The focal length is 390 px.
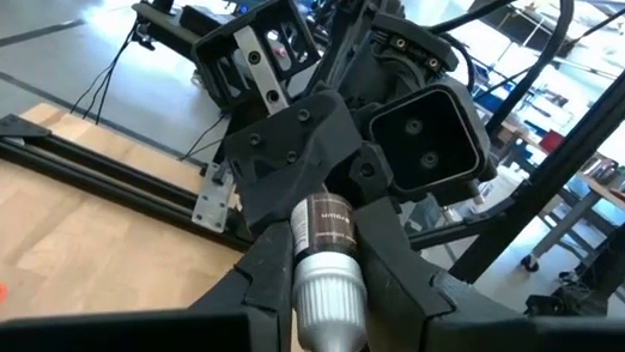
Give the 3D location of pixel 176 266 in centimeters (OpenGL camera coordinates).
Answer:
(-17.7, -11.7, -49.4)

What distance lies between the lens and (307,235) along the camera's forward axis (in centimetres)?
9.1

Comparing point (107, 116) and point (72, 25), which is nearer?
point (107, 116)

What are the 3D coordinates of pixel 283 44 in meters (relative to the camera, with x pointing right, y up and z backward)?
(-0.015, 0.066, -0.193)

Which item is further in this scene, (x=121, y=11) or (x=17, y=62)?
(x=121, y=11)

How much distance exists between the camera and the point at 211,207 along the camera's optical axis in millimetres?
594

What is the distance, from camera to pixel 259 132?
169 mm

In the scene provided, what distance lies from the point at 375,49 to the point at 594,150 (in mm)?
477

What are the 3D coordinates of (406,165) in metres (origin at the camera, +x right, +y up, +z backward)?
(0.048, 0.005, -0.202)

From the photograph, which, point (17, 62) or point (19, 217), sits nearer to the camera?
point (19, 217)

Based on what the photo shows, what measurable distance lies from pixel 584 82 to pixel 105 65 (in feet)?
13.333

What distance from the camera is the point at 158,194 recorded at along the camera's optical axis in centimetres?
57.6

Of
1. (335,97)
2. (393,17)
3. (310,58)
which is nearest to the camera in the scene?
(335,97)

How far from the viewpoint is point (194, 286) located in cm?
48.3

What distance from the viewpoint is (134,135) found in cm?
219.1

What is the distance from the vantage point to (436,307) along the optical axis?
6.2 cm

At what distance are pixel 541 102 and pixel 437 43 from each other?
417.4 cm

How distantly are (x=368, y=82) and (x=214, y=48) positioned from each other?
10.1 centimetres

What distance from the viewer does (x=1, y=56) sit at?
211.9 cm

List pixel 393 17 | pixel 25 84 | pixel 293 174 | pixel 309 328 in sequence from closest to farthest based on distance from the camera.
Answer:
1. pixel 309 328
2. pixel 293 174
3. pixel 393 17
4. pixel 25 84

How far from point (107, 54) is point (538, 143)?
3.692m

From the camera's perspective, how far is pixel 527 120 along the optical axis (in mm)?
3831

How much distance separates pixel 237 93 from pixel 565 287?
77.8cm
